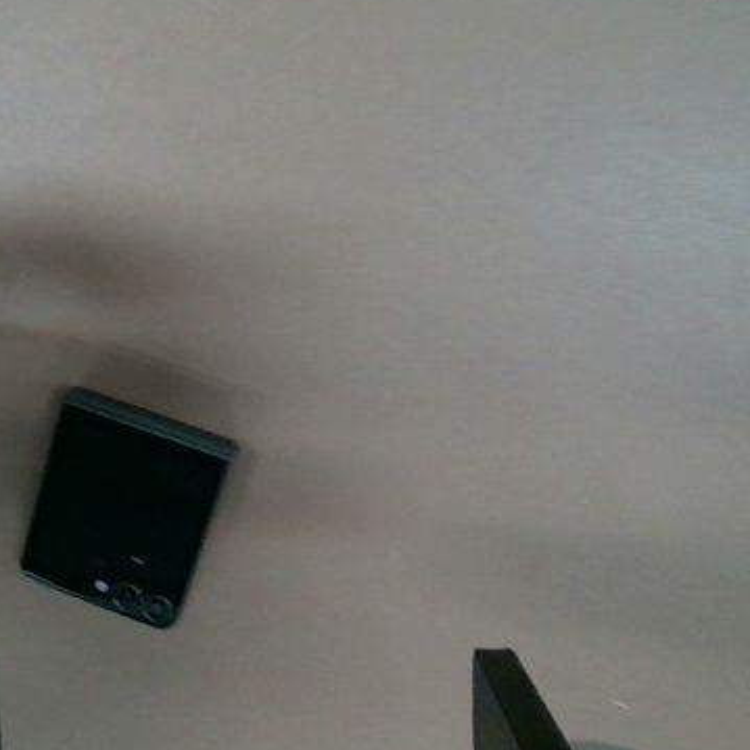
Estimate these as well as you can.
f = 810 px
1. How far would the fingers have to move in a straight line to touch the black phone @ 132,479? (in millimetres) No need to be exact. Use a full sentence.
The black phone @ 132,479 is located 164 mm from the end effector's fingertips.
